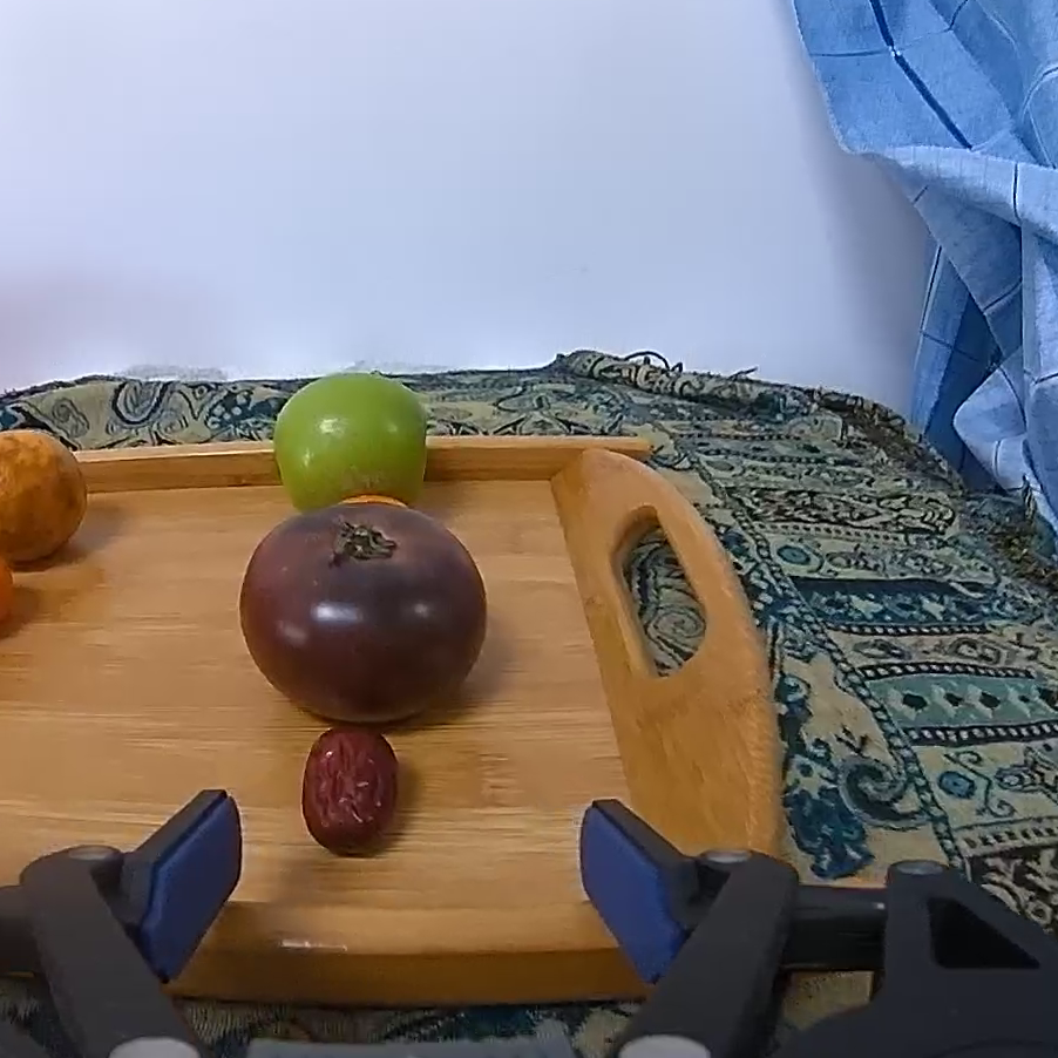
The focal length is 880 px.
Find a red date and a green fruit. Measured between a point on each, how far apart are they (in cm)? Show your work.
Red date: at (350, 773), depth ≈ 19.3 cm
Green fruit: at (350, 440), depth ≈ 30.1 cm
Gap in the image plane ≈ 9.5 cm
Depth gap = 30.1 − 19.3 = 10.8 cm
Distance = √(gap in the image plane² + depth gap²) = √(9.5² + 10.8²) = 14.4 cm
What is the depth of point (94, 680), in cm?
25.3
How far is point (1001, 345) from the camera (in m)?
0.550
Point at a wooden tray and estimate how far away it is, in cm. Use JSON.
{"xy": [693, 741], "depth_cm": 19.8}
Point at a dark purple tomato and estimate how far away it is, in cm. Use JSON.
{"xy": [363, 615], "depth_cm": 21.3}
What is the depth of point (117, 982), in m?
0.067
